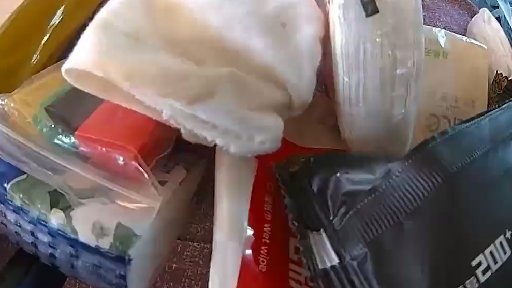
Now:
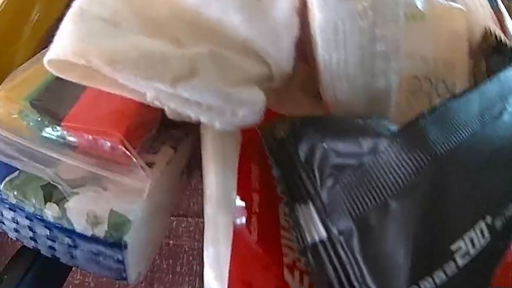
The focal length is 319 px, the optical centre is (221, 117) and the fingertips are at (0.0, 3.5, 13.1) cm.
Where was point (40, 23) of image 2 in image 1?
[58, 32]
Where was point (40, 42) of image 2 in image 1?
[58, 50]
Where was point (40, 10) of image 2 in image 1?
[61, 19]
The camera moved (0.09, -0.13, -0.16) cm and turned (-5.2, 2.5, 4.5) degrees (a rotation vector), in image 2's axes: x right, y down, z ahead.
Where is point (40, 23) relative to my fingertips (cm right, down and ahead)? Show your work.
In image 1: (58, 32)
Lens distortion: too large to triangulate
Depth ≈ 13.8 cm
Right of the camera ≈ -9.2 cm
Down from the camera ≈ -4.8 cm
Offset = (right, down, depth) − fingertips = (-9.2, -4.8, 13.8) − (0.0, 3.5, 13.1) = (-9.2, -8.3, 0.7) cm
Is that point where the fingertips would close? no
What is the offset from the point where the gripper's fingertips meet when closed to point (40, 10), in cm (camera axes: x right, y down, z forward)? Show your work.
In image 1: (61, 19)
Lens distortion: too large to triangulate
Depth ≈ 13.7 cm
Right of the camera ≈ -9.2 cm
Down from the camera ≈ -5.4 cm
Offset = (right, down, depth) − fingertips = (-9.2, -5.4, 13.7) − (0.0, 3.5, 13.1) = (-9.2, -8.9, 0.6) cm
Is that point where the fingertips would close? no
